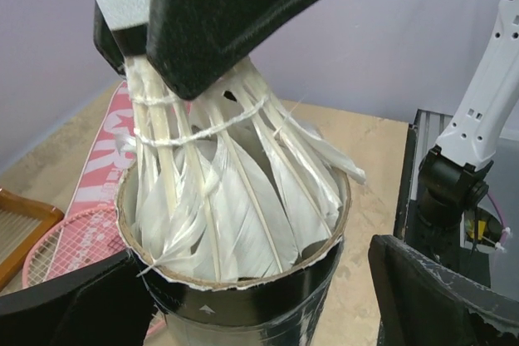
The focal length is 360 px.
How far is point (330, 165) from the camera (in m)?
0.10
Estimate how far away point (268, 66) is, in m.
0.82
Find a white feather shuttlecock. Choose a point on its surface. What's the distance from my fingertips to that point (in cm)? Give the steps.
Where the fingertips would meet: pixel (275, 242), depth ≈ 14.8 cm
White feather shuttlecock: pixel (253, 205), depth ≈ 8.7 cm
Forward = object depth - fingertip depth = 8.7 - 14.8 = -6.1 cm
Right of the fingertips ≈ -0.2 cm
Down from the fingertips ≈ -1.9 cm
Total distance = √(forward² + right² + down²) = √((-6.1)² + (-0.2)² + (-1.9)²) = 6.4 cm
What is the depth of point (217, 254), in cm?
8.7
